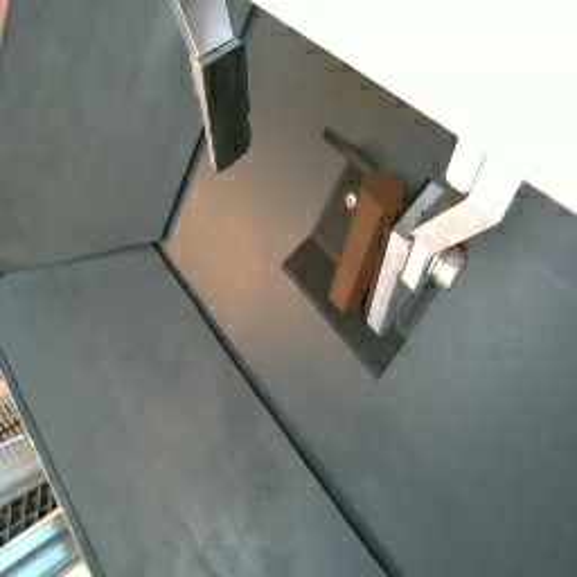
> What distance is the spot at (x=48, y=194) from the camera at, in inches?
~16.7 inches
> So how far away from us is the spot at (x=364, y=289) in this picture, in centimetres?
~30.4 centimetres
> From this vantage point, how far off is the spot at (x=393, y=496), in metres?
~0.341 metres
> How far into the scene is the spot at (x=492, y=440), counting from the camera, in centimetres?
~29.4 centimetres
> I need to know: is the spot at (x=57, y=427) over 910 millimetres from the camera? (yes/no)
no
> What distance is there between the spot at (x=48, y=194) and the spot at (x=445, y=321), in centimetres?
~45.5 centimetres
